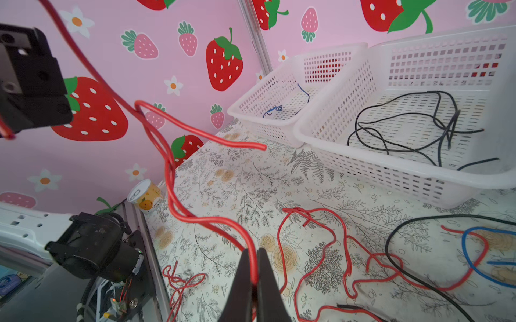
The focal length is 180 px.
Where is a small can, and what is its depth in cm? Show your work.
Position in the image: (146, 196)
Endpoints: (135, 186), (156, 207)
Apparent size = √((156 − 135)² + (207 − 186)²) = 30 px
Real size ≈ 8.7 cm
Distance = focal length × real size ÷ apparent size = 180 × 8.7 ÷ 30 = 52.2 cm
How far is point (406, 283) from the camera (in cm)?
21.3
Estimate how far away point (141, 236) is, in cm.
45.9
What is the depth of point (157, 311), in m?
0.316
